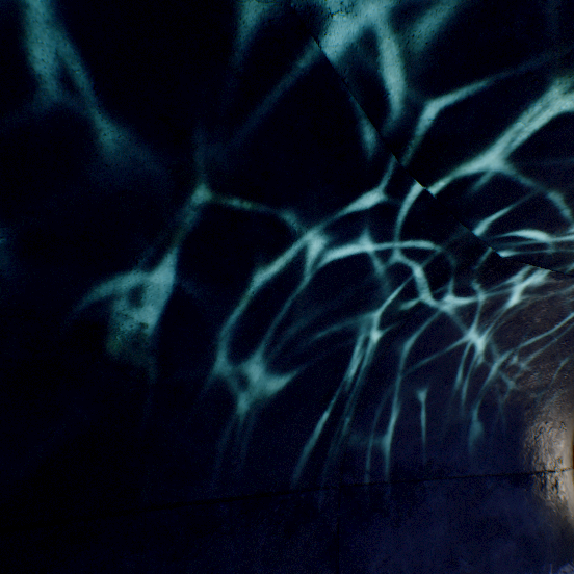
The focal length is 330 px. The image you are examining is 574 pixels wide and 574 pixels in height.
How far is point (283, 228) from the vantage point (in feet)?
6.02

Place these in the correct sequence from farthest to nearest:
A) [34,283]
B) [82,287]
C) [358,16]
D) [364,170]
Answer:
1. [364,170]
2. [82,287]
3. [34,283]
4. [358,16]

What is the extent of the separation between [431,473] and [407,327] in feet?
5.31

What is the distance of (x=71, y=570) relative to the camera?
1.62 m

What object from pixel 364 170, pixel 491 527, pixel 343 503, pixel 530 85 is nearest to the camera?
pixel 530 85

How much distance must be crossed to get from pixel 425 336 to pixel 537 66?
2.20 metres

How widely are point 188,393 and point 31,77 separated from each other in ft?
5.26

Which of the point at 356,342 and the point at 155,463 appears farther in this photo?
the point at 356,342

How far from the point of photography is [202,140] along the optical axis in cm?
140

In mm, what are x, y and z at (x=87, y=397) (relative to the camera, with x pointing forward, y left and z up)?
(1657, 959, -535)

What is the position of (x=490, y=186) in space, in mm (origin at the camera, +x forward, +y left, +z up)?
(1706, -1074, 530)

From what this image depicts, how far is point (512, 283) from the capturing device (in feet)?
9.07

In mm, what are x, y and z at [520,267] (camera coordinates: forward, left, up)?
(2628, -1912, 158)

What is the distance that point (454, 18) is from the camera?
1.04 meters

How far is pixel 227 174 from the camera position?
1527 millimetres

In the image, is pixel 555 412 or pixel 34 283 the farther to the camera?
pixel 555 412

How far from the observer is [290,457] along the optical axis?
8.32ft

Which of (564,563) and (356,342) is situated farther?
(564,563)

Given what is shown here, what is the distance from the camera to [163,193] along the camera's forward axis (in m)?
1.48

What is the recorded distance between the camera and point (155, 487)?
1.94 meters

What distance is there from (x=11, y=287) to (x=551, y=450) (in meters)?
5.38

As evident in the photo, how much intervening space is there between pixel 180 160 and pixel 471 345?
121 inches

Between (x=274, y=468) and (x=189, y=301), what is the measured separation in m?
1.46
